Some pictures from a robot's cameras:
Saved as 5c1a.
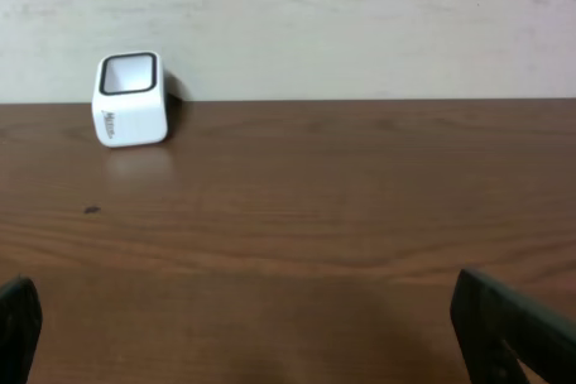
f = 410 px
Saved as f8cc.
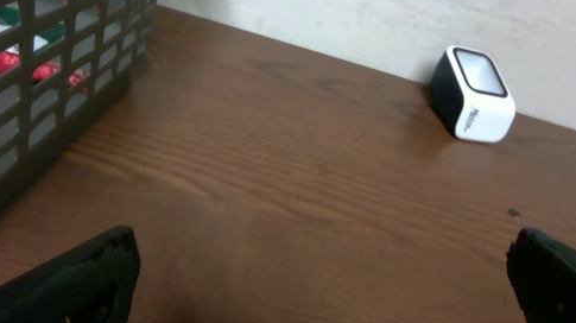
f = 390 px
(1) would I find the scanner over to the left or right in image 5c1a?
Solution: Left
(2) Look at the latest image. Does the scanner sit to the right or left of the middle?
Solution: Right
